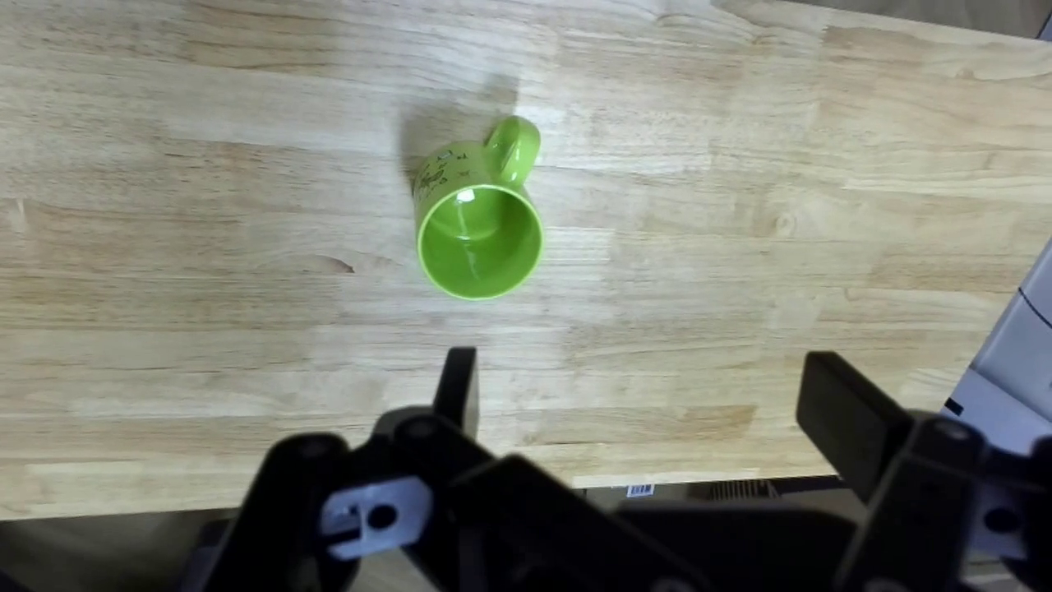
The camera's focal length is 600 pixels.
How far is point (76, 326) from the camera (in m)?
0.478
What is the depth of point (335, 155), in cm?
44.6
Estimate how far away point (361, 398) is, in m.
0.569
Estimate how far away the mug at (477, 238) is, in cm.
44.1
